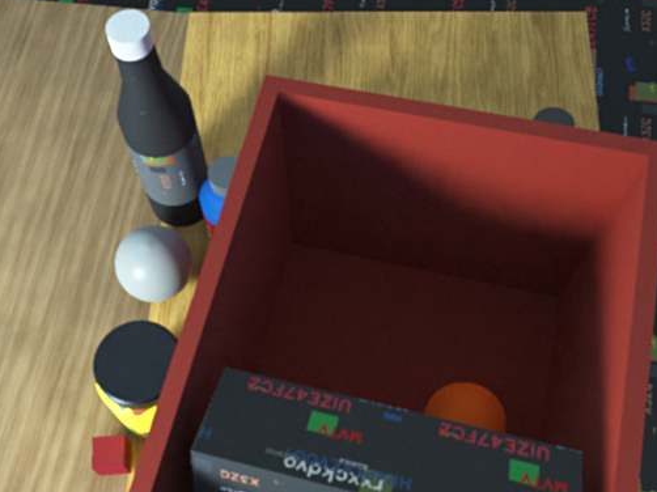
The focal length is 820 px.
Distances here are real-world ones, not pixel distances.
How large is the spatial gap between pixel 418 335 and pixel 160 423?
0.307 metres

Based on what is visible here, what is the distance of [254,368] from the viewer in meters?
0.682

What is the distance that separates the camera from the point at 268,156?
0.566 metres

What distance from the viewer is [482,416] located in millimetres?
606

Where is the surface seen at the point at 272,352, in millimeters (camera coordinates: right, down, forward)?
(-47, 91, 698)

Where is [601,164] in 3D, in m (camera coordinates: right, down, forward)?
(0.174, -0.052, 0.546)

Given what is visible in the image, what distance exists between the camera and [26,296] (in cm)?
73.0

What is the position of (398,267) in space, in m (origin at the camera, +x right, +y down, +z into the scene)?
(0.061, 0.019, 0.735)

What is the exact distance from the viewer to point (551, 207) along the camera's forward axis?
0.602 metres

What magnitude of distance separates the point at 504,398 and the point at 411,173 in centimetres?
21.0

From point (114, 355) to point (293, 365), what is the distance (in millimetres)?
161

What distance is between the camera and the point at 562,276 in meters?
0.687

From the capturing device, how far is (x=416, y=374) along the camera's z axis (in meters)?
0.689

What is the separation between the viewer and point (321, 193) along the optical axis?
0.657 m

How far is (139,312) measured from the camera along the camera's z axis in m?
0.722
